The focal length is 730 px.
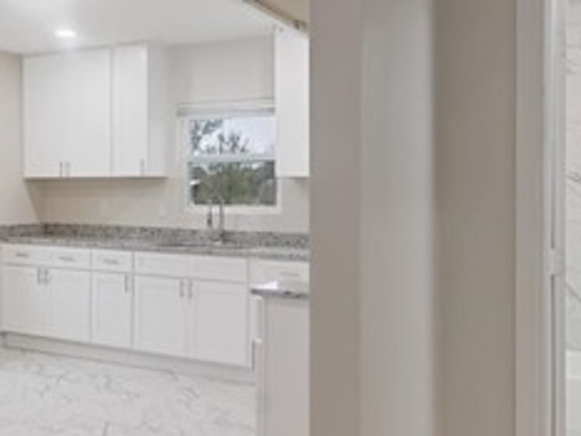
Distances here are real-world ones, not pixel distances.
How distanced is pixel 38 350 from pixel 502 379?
13.9ft

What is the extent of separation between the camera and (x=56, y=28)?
510 cm

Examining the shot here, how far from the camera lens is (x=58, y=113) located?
19.5ft

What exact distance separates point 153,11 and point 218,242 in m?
1.92

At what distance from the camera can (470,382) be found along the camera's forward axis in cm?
272

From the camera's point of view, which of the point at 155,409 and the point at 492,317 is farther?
the point at 155,409

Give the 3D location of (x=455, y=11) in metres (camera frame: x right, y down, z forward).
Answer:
(0.53, -0.72, 2.68)

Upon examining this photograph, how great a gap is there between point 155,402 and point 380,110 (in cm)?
323

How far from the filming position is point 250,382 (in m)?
5.25

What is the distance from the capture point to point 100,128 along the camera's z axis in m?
5.83

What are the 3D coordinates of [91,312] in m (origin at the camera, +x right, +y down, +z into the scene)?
(-1.58, 0.75, 5.56)

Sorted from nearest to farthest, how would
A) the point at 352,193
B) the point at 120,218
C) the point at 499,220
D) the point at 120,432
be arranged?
the point at 352,193 → the point at 499,220 → the point at 120,432 → the point at 120,218

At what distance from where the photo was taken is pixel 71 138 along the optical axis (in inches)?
233

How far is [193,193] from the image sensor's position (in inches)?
238

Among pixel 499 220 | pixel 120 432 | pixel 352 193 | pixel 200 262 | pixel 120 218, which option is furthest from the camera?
pixel 120 218

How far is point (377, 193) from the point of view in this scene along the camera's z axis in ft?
6.38

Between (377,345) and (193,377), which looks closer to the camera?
(377,345)

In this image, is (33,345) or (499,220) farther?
(33,345)

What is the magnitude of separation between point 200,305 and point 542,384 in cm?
297

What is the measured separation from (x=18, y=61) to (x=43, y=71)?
27cm

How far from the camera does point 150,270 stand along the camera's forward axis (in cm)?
539

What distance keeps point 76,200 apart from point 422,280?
179 inches

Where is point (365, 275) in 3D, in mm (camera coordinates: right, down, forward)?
(161, 136, 1845)
